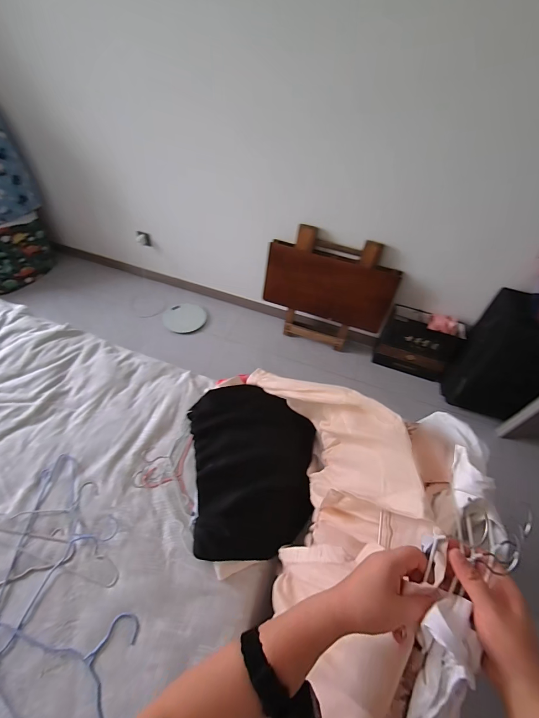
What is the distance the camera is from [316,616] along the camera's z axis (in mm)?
341

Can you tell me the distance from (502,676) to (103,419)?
1.048 metres

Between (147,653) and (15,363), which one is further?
(15,363)

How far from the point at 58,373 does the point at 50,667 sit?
801mm

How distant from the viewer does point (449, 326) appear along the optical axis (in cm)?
161.4

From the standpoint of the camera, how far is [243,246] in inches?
94.62

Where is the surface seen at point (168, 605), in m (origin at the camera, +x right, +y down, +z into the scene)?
(-0.235, 0.575, 0.734)

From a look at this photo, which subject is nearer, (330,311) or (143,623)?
(143,623)

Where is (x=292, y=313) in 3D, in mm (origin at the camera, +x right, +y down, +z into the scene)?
(140, -278, 1914)

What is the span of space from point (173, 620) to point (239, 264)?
214.6 centimetres

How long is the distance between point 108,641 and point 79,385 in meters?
0.728

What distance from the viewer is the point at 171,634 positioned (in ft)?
2.301

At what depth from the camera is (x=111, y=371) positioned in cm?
111.3

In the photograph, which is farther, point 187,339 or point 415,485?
point 187,339

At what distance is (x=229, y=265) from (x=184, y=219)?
1.487ft

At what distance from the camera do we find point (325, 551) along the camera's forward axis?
55.8 centimetres

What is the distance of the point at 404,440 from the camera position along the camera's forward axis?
49.6cm

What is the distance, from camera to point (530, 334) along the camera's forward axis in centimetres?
135.2

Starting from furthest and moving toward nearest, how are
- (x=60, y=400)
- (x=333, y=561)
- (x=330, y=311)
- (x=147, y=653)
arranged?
(x=330, y=311) > (x=60, y=400) > (x=147, y=653) > (x=333, y=561)

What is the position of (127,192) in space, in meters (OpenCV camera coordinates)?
(-0.896, -1.049, 1.979)

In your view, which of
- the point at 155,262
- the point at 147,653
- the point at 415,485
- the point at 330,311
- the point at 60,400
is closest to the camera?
the point at 415,485

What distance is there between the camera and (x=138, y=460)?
3.094 feet

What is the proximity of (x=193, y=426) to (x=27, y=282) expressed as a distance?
5.912 feet
